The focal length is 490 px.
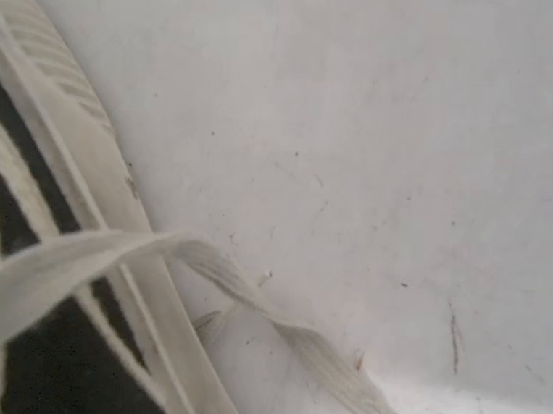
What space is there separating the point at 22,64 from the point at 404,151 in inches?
3.61

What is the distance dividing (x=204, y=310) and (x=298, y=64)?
65 mm

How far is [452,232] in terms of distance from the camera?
0.409ft

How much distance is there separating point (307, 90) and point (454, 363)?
0.07 m

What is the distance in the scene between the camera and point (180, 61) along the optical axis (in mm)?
133

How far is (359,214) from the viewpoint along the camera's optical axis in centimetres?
12.7

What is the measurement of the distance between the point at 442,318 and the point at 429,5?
7.0 cm

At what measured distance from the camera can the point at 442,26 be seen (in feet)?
0.41

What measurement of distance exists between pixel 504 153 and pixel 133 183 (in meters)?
0.09

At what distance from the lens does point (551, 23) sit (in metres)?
0.12

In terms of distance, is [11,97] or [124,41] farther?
[124,41]

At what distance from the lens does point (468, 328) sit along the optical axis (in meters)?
0.12

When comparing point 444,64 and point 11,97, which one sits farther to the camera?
point 444,64

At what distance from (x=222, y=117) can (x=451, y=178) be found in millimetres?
59

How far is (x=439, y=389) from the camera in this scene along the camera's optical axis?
124 millimetres

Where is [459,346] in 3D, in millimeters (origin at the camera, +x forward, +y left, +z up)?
(124, -45, -33)

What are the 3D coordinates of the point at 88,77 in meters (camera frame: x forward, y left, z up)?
(0.136, 0.053, 0.033)

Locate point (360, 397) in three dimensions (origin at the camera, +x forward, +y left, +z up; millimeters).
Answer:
(126, -22, -47)

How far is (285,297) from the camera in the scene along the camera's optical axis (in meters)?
0.13

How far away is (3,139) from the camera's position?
0.325ft
